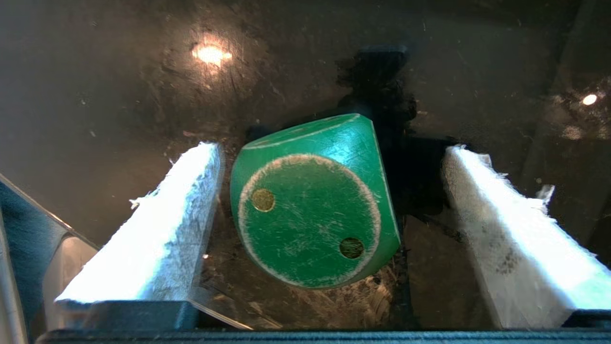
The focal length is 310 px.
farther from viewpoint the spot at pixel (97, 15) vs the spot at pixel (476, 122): The spot at pixel (97, 15)
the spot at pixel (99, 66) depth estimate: 16.0 centimeters
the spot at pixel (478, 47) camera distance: 12.4 centimeters
